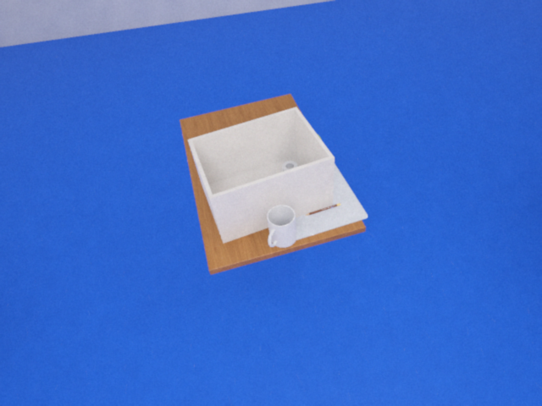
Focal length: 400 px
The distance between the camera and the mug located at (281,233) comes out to 1.24 metres.
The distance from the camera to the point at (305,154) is 1.47 metres.
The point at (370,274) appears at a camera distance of 2.03 metres.
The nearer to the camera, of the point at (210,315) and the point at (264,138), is the point at (264,138).
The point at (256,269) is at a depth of 2.11 metres.
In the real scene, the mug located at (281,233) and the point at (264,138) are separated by 0.40 metres, point to point.
